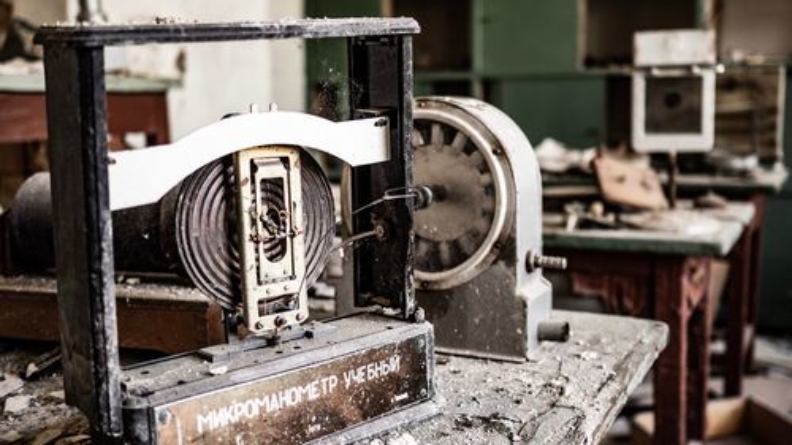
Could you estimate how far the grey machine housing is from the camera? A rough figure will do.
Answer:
I'd say 5 ft.
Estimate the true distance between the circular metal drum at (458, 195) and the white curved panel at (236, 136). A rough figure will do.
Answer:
I get 1 ft.
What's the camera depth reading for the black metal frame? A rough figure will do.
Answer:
The depth is 4 ft.
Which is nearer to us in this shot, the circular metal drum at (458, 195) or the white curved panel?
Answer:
It's the white curved panel.
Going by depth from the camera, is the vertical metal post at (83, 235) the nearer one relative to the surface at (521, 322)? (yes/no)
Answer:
yes
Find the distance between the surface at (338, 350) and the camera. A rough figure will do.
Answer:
About 4 ft.
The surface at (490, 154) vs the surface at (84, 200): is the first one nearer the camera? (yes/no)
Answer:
no
